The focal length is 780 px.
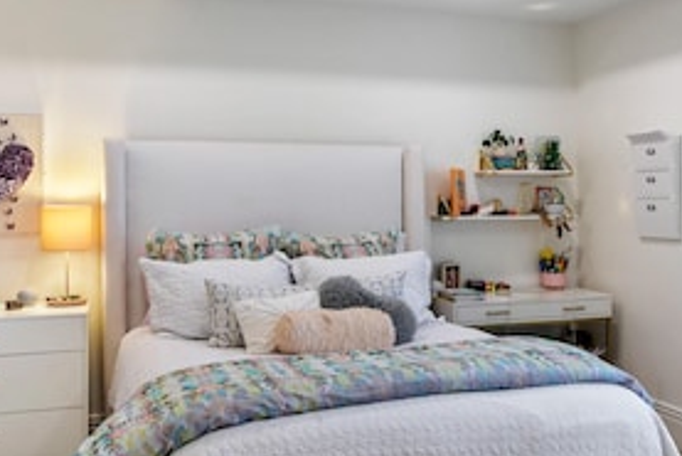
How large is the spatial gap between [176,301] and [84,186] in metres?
0.96

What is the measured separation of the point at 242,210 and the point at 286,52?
95 cm

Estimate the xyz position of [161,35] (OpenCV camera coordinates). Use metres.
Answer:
(-0.95, -1.03, 4.19)

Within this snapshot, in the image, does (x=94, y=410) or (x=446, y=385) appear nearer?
(x=446, y=385)

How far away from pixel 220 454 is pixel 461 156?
302 cm

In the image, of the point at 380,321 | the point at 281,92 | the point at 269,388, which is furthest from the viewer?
the point at 281,92

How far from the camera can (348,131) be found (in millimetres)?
4474

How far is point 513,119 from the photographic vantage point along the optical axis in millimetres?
4764

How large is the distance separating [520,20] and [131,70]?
2335 millimetres

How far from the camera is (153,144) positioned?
13.2 feet

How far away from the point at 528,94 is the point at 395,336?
2.26m

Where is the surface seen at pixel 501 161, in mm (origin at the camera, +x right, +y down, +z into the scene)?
(960, -400, 4609)

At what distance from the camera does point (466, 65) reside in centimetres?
468

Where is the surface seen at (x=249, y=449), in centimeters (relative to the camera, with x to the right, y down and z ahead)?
(-23, 57, 206)

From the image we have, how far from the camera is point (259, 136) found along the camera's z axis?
4329 millimetres

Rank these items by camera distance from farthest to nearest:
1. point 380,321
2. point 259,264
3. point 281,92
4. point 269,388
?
1. point 281,92
2. point 259,264
3. point 380,321
4. point 269,388

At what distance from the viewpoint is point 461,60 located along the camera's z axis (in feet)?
15.3

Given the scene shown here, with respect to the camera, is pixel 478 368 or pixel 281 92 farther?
pixel 281 92

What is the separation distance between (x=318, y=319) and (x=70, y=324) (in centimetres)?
126

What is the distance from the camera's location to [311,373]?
240 centimetres

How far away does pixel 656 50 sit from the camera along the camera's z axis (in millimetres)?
4134

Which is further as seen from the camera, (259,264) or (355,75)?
(355,75)

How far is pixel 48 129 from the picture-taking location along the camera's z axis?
4.04 meters
